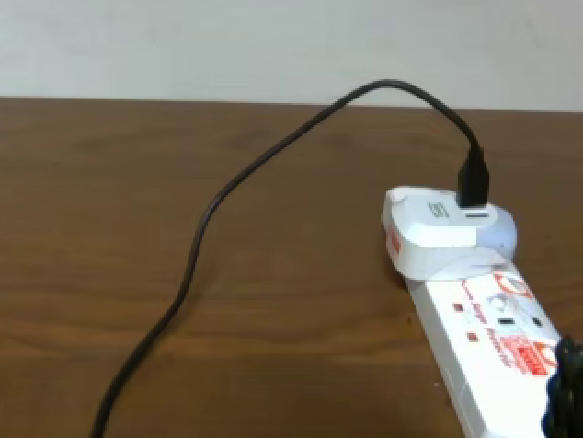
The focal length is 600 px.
Q: Tell me the distance from the camera to the surface at x=458, y=319. Answer in centimeters. Leave out the unit.
A: 32.2
Q: ok so the surface at x=260, y=273 and the surface at x=241, y=45, which one is further away from the camera in this shot
A: surface at x=241, y=45
Q: Taking the surface at x=155, y=346 as the closer one, how much farther is the surface at x=284, y=282? Answer in centimeters. Leave out the unit.
A: 5.2
Q: I want to know how far the surface at x=418, y=56 is from the camera. Answer in centimeters. Leave out the unit.
A: 60.3
Q: Please give distance of the surface at x=236, y=19 from the surface at x=418, y=56. Answer in centimeters. Leave out the unit.
A: 18.6
Q: how far away is the surface at x=241, y=45 from the surface at x=260, y=273
Answer in centimeters. Leave out the unit.
A: 28.8
